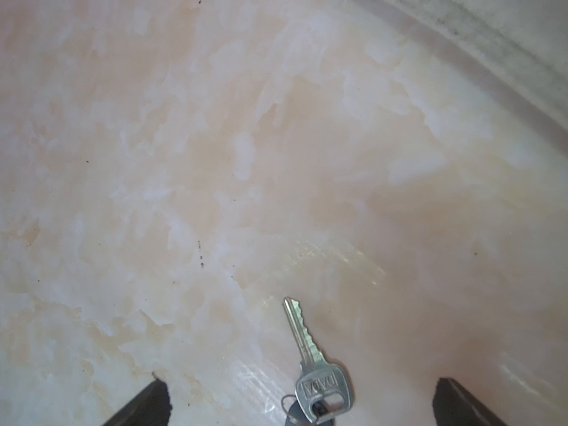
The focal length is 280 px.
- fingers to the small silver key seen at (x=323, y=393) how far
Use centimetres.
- The fingertips are 4.1 centimetres from the small silver key seen at (x=323, y=393).
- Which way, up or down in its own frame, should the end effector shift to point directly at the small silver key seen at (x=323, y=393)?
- In the gripper frame, pointing straight at the small silver key seen at (x=323, y=393) requires the gripper to move down.
